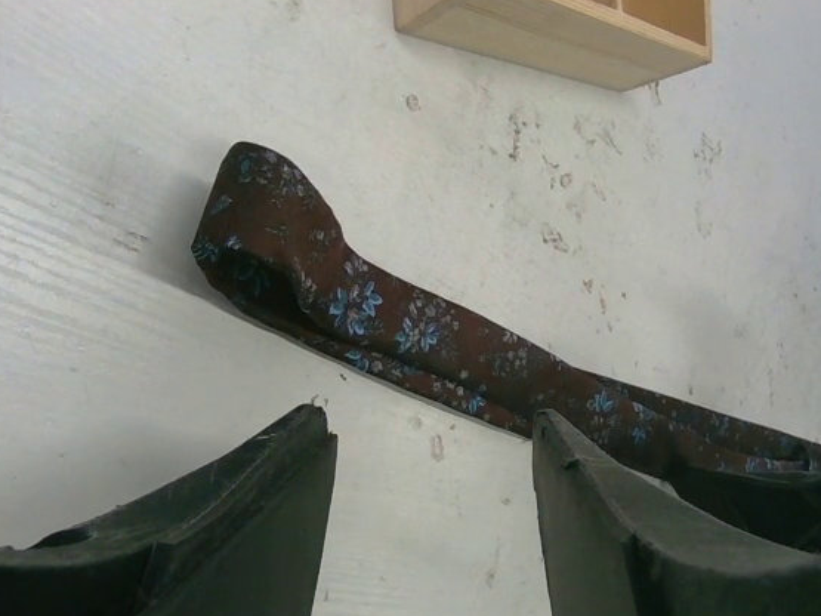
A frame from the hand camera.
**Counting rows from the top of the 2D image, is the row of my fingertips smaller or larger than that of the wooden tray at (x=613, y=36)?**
Larger.

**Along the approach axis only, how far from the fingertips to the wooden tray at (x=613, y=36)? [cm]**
About 19.8 centimetres.

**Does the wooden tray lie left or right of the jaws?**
Right.

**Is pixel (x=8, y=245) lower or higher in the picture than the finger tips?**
Higher.

